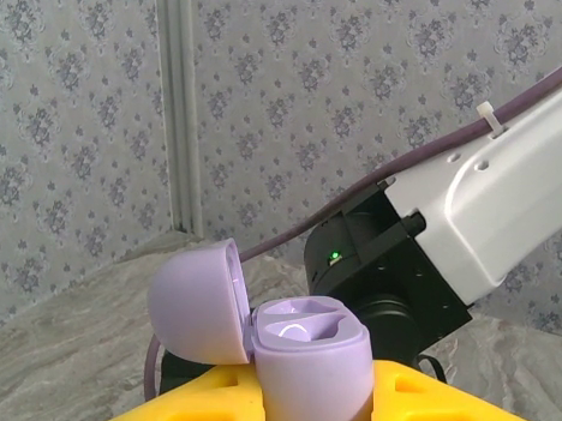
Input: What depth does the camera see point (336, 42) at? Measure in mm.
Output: 690 millimeters.
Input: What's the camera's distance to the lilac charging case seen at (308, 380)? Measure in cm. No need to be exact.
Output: 7 centimeters.
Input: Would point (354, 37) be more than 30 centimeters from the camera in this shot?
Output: Yes.
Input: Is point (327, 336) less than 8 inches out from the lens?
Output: Yes.
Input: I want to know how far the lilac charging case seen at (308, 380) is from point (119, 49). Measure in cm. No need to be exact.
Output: 75 centimeters.
